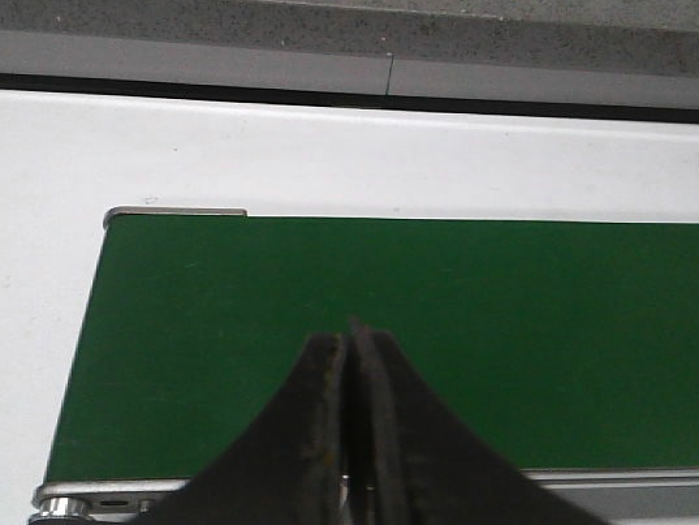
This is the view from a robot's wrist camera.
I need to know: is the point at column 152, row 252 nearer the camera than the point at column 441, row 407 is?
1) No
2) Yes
1
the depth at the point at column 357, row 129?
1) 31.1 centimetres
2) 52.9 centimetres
2
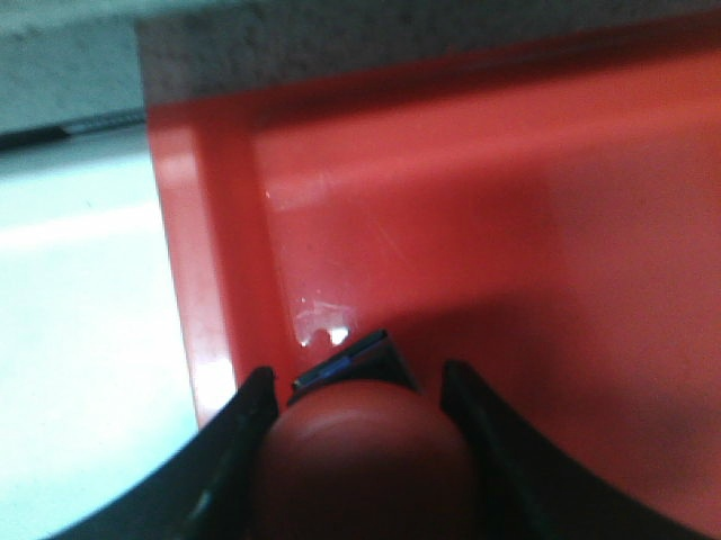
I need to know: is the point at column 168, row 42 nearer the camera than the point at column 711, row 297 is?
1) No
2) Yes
2
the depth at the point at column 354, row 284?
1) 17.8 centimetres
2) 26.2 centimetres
1
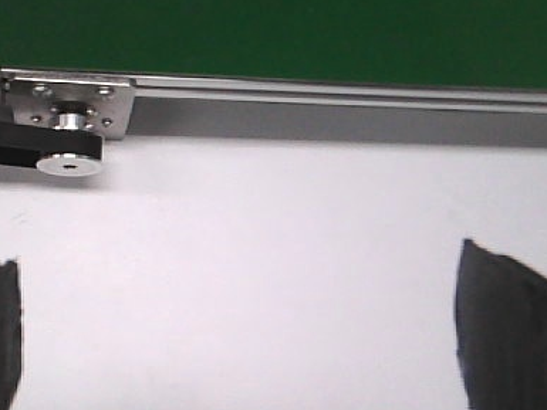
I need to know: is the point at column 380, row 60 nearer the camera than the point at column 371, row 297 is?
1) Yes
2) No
1
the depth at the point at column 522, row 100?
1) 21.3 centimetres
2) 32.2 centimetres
2
